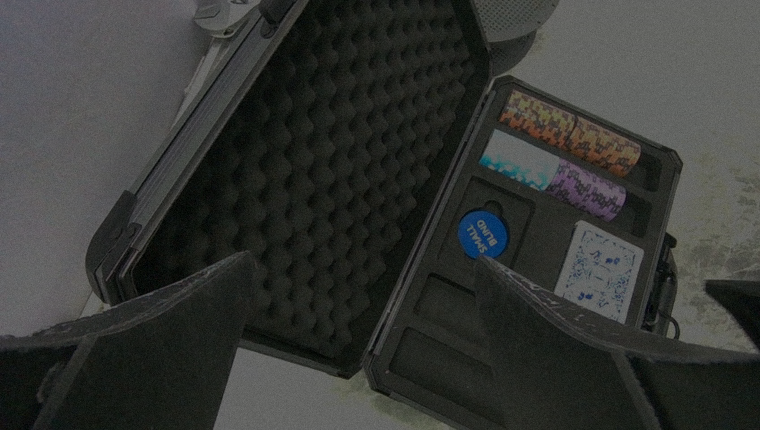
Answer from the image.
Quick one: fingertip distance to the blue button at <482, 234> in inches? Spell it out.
Ten inches
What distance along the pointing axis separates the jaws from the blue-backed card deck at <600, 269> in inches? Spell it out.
Four inches
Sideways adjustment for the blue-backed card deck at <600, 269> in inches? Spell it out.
Right by eight inches
